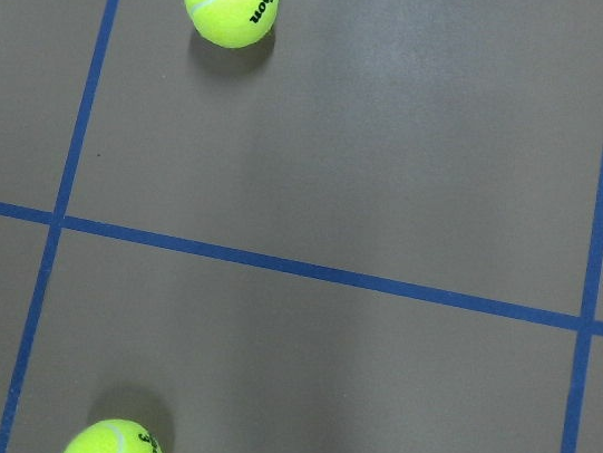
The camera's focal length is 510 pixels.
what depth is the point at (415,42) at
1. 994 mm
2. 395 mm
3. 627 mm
2.
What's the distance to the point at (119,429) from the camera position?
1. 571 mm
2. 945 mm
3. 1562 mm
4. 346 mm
4.
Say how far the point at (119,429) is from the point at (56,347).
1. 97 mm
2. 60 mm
1.
